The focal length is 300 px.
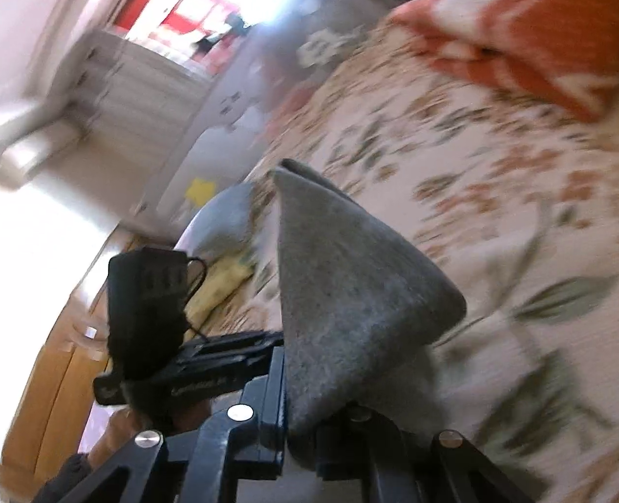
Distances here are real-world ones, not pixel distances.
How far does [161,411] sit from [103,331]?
1.44 metres

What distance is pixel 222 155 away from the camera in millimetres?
1649

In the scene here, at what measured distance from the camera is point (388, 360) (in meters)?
0.08

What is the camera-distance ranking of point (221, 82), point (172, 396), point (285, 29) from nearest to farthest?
point (172, 396) < point (285, 29) < point (221, 82)

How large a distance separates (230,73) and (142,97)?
111.0 centimetres

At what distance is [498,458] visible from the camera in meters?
0.12

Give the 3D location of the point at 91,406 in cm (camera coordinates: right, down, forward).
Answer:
(-92.9, 64.0, 89.7)

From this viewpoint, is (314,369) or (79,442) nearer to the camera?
(314,369)

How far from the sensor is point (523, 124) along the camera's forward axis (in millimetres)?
249

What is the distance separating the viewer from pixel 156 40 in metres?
1.71

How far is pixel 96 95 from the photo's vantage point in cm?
180.6

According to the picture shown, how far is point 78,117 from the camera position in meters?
1.89

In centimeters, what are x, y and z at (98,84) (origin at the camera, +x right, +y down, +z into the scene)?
(-171.3, -145.3, 174.8)

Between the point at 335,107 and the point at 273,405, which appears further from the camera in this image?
the point at 335,107

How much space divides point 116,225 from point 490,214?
2.12m

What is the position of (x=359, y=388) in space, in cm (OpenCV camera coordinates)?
(1.5, 4.0, 8.0)

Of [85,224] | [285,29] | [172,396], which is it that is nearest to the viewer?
[172,396]

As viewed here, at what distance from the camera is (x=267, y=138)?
1617mm

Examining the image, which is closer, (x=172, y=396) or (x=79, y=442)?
(x=172, y=396)

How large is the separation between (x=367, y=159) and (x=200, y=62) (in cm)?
211.7

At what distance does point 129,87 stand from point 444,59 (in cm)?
240.9

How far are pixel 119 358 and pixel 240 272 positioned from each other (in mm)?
548

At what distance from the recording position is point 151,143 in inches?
86.72
